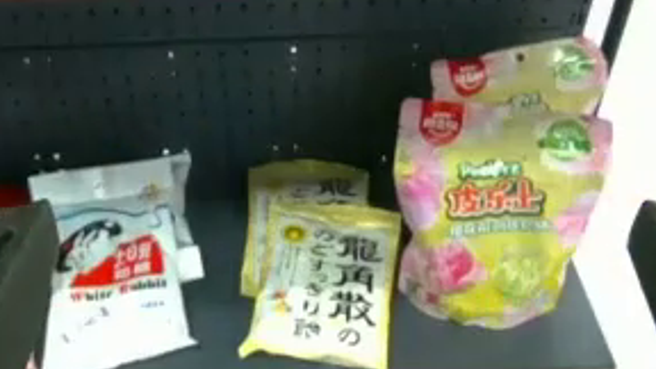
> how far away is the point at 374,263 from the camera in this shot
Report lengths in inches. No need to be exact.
about 29 inches
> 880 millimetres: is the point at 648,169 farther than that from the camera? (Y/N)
Y
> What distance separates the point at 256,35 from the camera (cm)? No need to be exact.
about 78 centimetres
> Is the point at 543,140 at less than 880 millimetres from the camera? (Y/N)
Y
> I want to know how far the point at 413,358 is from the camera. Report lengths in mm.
about 682 millimetres
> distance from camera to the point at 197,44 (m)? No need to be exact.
about 0.77 metres
